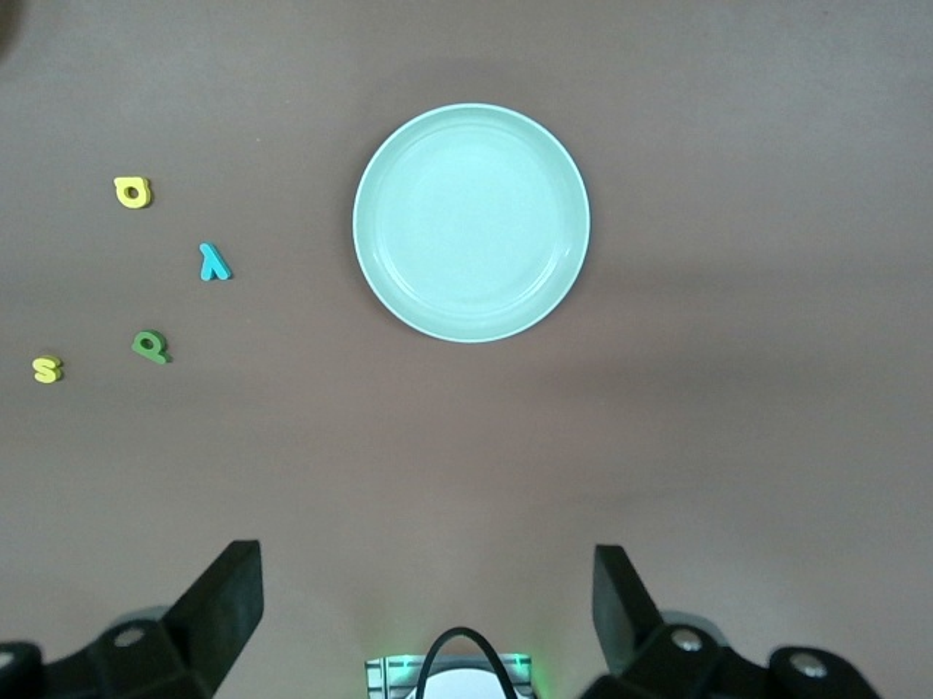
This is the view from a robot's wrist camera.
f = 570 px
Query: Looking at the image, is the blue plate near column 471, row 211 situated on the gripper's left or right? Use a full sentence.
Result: The blue plate is positioned to the gripper's right.
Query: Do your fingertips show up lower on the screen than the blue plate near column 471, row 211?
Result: Yes.
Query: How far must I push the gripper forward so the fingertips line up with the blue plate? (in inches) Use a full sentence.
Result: Only counting the approach direction, the blue plate is forward of the fingertip plane by 13.5 in.
